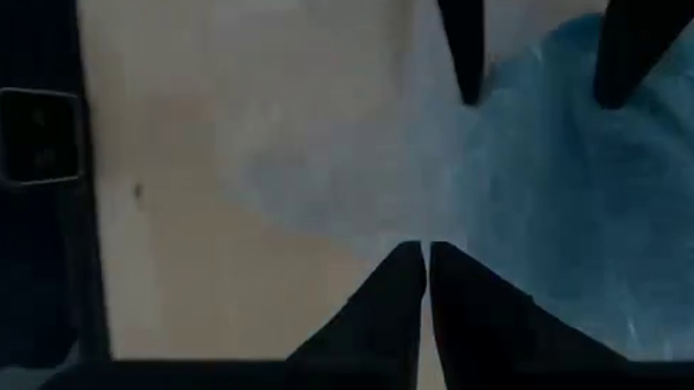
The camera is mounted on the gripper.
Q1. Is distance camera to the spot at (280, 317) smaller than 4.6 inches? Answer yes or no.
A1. No.

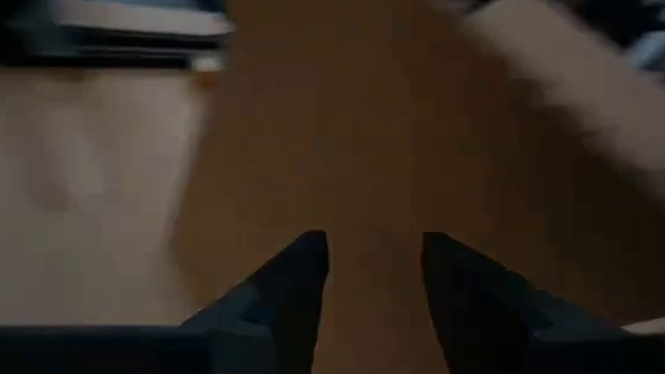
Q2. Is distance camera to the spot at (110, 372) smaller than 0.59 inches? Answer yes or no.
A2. No.

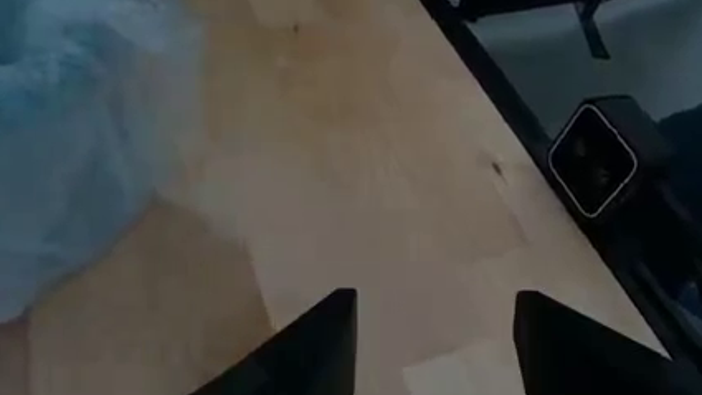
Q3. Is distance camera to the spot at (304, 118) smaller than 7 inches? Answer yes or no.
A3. No.

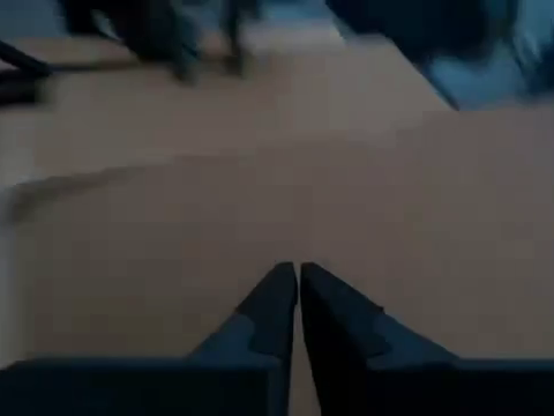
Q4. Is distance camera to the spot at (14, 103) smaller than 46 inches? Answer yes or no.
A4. Yes.

